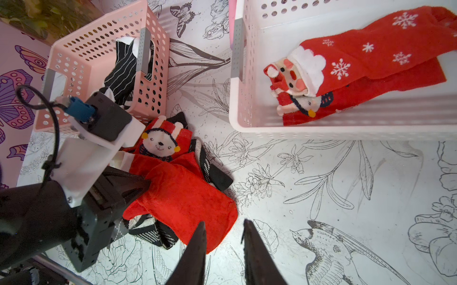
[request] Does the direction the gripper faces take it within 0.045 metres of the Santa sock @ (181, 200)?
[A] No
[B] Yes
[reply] [A]
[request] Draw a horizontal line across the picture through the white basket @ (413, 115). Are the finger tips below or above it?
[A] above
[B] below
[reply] [B]
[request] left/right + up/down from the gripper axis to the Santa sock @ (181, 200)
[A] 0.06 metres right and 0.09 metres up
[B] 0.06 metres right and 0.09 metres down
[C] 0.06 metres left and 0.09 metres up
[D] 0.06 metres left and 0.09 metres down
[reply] [D]
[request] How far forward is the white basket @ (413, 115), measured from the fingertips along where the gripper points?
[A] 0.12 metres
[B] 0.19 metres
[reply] [A]
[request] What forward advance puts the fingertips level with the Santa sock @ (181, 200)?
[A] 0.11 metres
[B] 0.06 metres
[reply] [A]
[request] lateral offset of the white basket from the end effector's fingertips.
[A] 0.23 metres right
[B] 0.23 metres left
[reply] [A]
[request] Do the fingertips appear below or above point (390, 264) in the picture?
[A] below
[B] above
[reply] [B]
